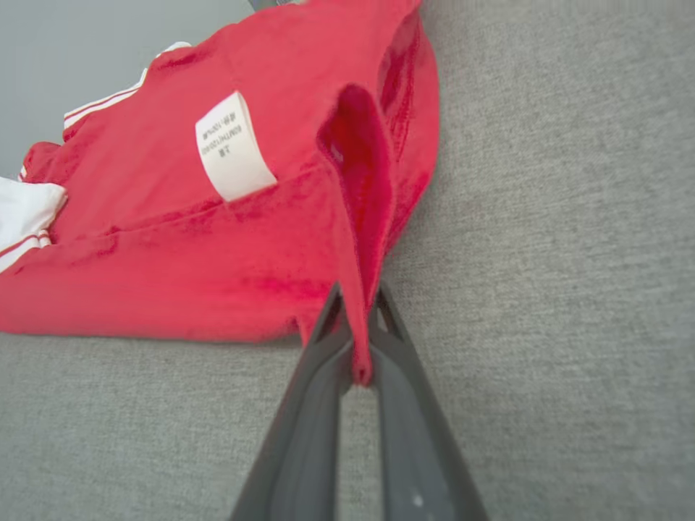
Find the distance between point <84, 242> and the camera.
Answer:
approximately 21.1 cm
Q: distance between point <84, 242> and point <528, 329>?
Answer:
approximately 23.8 cm
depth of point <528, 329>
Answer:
approximately 9.9 cm
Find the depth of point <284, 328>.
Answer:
approximately 13.0 cm
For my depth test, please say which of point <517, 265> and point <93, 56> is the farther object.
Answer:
point <93, 56>
